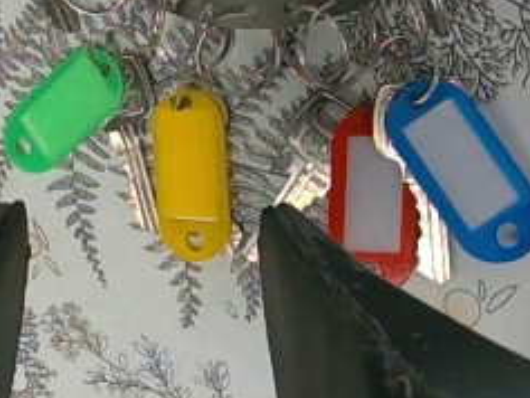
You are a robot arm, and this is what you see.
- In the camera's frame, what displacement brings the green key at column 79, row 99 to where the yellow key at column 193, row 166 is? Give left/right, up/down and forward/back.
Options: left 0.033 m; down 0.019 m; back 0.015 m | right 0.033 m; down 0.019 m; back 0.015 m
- right 0.033 m; down 0.019 m; back 0.015 m
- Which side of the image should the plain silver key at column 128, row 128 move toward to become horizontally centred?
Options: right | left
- right
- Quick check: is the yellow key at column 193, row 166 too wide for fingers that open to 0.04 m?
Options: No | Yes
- No
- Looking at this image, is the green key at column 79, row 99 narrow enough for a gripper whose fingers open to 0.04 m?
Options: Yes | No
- Yes
